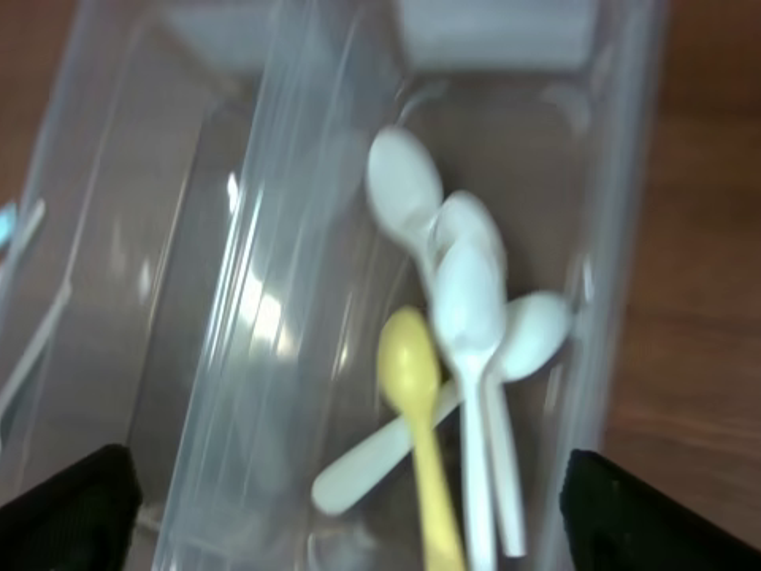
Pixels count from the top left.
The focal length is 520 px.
What two moves in the plane perpendicular to the gripper's axis would put the TCP in line with the white spoon near (x=405, y=183)? Give it in cm.

Shift it 2.8 centimetres right and 0.6 centimetres up.

fingertips to the container near (x=224, y=260) under 19 centimetres? True or false?

false

hmm, the yellow spoon near (x=408, y=362)... left of my hand or right?

Easy: right.

